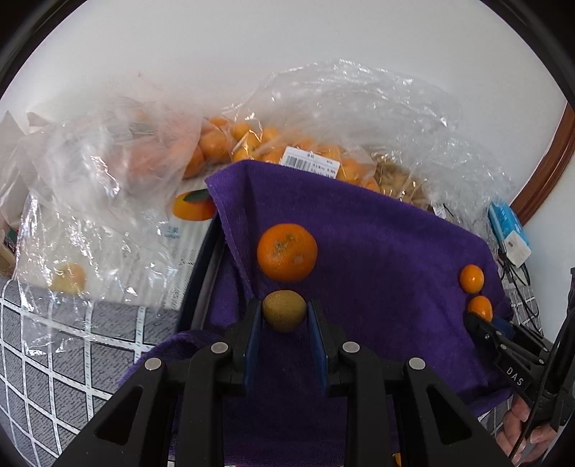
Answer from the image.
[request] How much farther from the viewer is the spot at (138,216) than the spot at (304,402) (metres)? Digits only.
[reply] 0.022
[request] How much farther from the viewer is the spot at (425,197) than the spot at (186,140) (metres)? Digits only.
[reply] 0.053
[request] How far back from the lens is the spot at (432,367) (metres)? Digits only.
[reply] 0.134
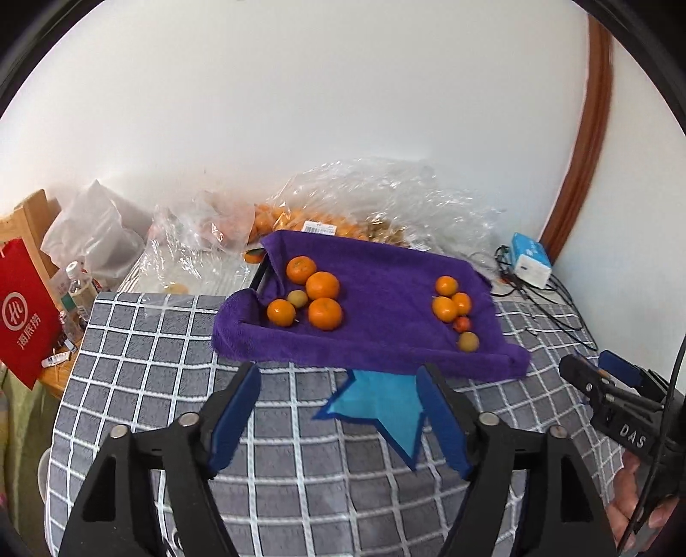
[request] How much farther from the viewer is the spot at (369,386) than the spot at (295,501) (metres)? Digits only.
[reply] 0.098
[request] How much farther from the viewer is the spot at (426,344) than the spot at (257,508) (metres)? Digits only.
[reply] 0.155
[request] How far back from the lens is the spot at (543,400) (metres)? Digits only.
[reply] 0.258
